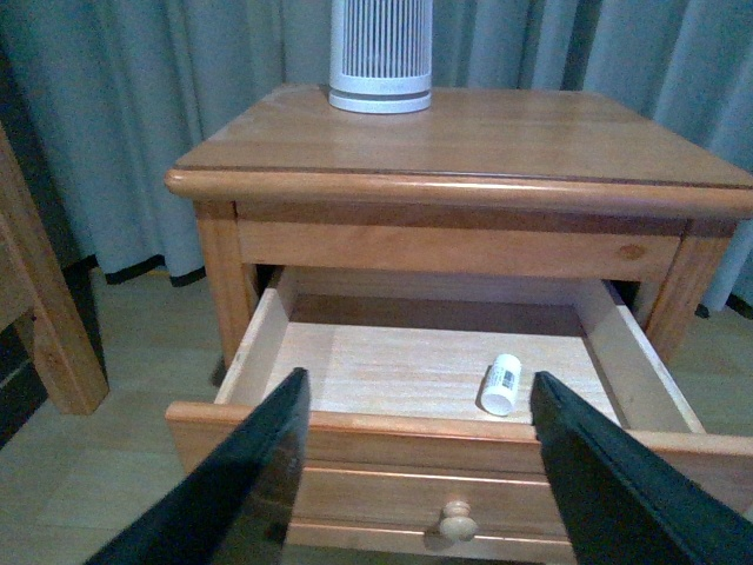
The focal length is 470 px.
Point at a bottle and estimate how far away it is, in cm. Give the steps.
Pixel: (501, 385)
Opposite edges: (484, 380), (517, 388)
Size in pixels = √((517 - 484)² + (388 - 380)²) = 34 px
Physical size ≈ 3.0 cm
Depth = focal length × physical size / size in pixels = 470 × 3.0 / 34 = 41.5 cm
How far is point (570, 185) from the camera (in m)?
0.363
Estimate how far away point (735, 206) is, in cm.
35.7
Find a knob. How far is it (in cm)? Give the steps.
Pixel: (457, 519)
Opposite edges: (437, 530), (469, 516)
Size in pixels = √((469 - 437)² + (530 - 516)²) = 35 px
Physical size ≈ 2.2 cm
Depth = focal length × physical size / size in pixels = 470 × 2.2 / 35 = 29.5 cm
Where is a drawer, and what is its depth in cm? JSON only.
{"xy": [378, 441], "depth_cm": 28.5}
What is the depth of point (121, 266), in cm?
109.9
